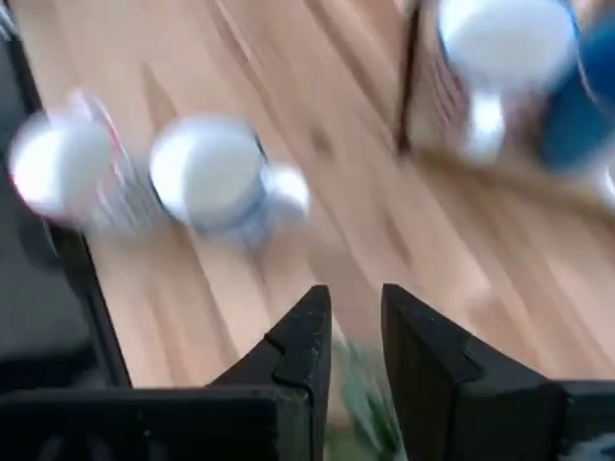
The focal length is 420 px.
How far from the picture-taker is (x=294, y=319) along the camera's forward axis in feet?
0.272

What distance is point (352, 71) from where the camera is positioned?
0.437 meters

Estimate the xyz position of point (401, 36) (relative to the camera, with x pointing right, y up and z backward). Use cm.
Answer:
(10.2, 20.9, -44.3)

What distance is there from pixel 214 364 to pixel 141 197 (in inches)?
6.13

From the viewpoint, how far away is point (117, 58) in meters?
0.479

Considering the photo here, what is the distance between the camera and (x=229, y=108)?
440 millimetres

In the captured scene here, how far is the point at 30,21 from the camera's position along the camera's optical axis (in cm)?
51.4

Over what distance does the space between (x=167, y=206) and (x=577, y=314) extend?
337 millimetres

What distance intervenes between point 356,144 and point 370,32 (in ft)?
0.453

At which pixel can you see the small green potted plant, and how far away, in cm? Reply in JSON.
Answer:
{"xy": [364, 400], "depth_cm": 33.3}

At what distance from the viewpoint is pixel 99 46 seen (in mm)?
488

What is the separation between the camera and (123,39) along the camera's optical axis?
1.598ft

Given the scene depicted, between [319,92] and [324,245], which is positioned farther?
[319,92]

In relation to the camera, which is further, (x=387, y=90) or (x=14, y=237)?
(x=14, y=237)

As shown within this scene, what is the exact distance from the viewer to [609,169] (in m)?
0.325

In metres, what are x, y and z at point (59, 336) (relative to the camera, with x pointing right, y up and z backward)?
(-0.699, -0.298, -1.182)

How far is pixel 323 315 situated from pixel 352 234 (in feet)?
0.978

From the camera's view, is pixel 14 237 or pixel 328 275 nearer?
pixel 328 275
